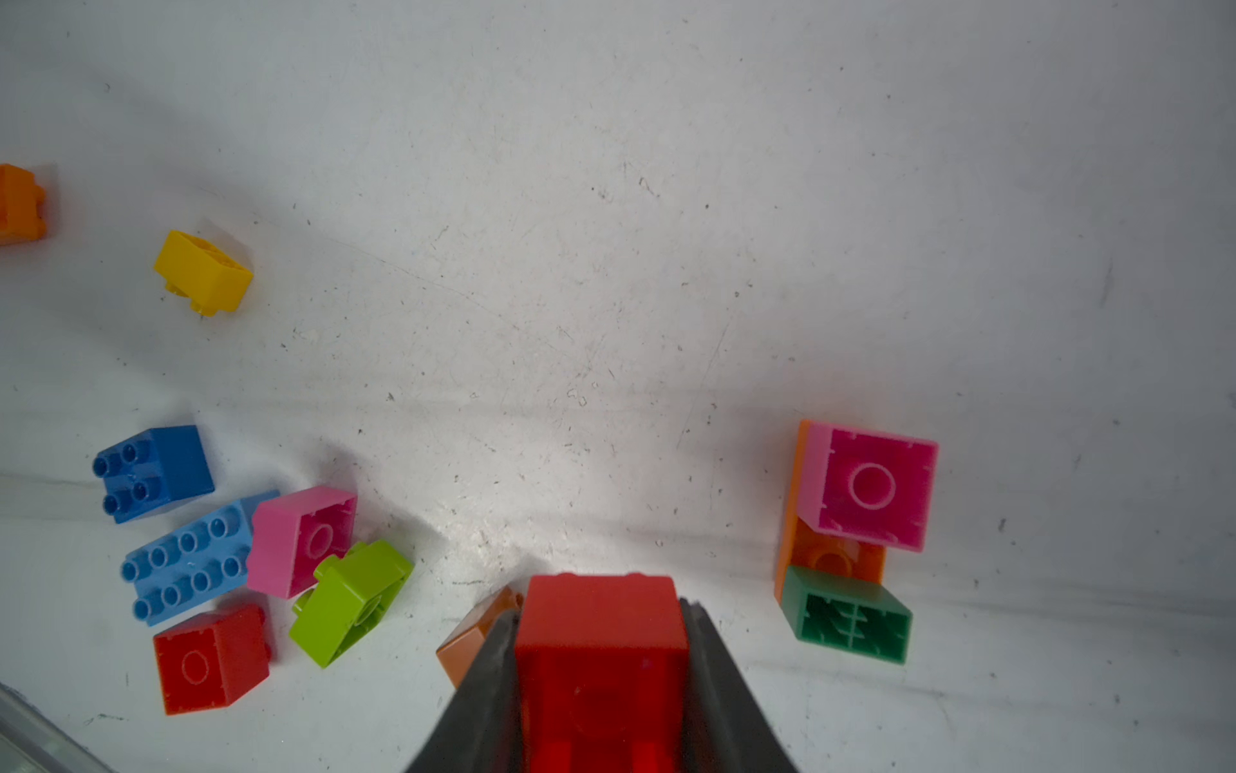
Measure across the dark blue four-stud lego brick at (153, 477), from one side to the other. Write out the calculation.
Real size ≈ 3.0 cm
Edges: (138, 434), (163, 505)
Size in the image = sqrt((163 - 138)^2 + (505 - 434)^2) = 75 px
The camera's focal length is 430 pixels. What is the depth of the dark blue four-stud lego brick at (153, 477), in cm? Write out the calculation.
Distance from the camera = focal length * real size / size in the image = 430 * 3.0 / 75 = 17.2 cm
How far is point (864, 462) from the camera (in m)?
0.137
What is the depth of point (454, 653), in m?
0.152
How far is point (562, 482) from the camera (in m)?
0.179
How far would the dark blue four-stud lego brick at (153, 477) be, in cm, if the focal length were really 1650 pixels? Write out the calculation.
Distance from the camera = focal length * real size / size in the image = 1650 * 3.0 / 75 = 66.0 cm
